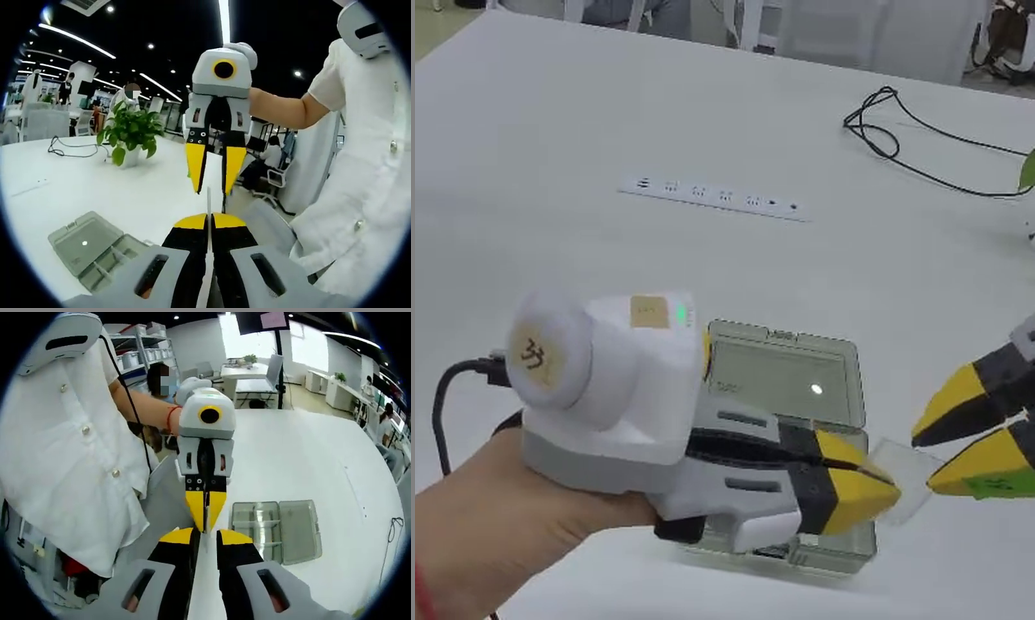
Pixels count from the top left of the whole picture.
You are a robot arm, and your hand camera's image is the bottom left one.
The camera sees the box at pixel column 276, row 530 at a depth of 11 in.
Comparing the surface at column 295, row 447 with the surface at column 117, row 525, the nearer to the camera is the surface at column 117, row 525.
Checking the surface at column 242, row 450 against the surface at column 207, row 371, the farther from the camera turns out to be the surface at column 207, row 371.
